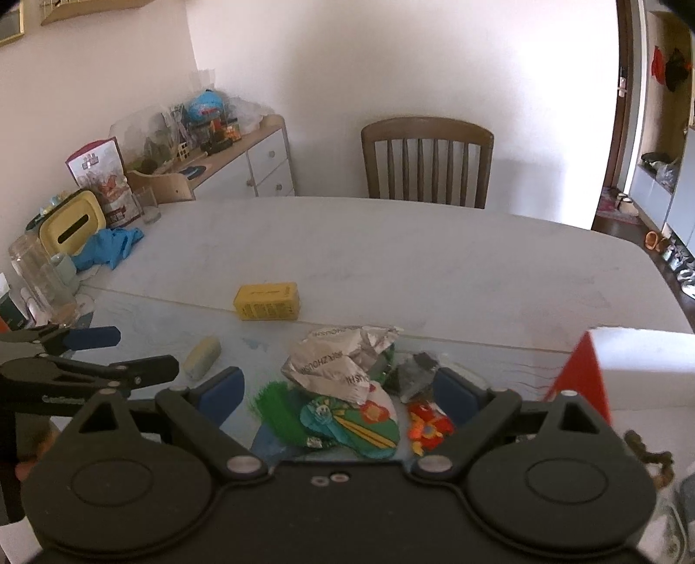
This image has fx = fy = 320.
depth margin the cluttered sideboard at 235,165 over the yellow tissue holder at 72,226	34.5cm
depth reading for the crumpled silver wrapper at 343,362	25.7cm
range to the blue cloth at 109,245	52.4cm
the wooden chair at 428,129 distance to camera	95.3cm
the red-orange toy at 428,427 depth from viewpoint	24.1cm
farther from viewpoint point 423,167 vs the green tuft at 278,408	Point 423,167
